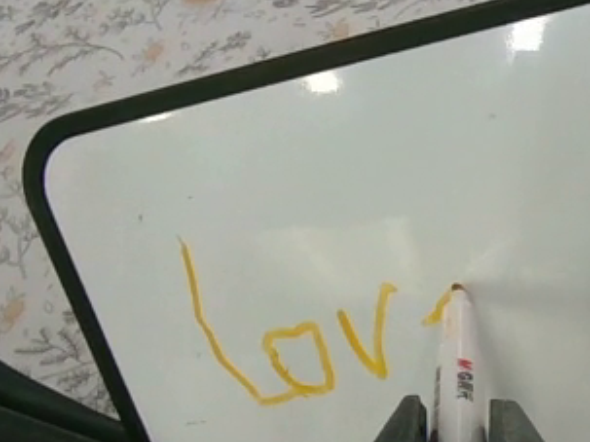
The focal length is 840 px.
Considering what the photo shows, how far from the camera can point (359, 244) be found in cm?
21.2

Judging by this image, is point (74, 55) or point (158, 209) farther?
point (74, 55)

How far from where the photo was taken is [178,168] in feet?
0.727

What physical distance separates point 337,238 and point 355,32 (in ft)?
1.132

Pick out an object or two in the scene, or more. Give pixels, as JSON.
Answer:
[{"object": "marker", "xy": [452, 363]}]

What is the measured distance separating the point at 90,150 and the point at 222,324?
0.178 ft

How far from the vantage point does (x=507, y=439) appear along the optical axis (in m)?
0.114

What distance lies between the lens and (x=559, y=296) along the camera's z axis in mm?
200

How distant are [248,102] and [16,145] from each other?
43.1 centimetres

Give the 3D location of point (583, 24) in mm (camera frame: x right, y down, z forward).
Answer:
(64, -44, 183)

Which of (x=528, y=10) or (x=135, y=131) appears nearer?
(x=528, y=10)

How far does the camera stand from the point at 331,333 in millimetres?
221

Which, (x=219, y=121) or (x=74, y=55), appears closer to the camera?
(x=219, y=121)

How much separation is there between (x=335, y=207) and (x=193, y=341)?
0.186ft

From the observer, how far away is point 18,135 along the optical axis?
616mm

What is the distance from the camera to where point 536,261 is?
0.653 ft

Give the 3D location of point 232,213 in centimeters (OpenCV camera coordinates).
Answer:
(-1.5, -0.1, 22.0)

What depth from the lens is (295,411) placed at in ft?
0.759
